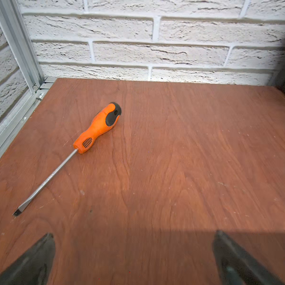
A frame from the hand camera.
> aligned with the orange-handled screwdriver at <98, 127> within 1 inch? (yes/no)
no
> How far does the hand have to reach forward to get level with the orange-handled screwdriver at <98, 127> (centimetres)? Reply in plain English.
For the fingertips to be even with the orange-handled screwdriver at <98, 127>, the arm must advance 17 centimetres.
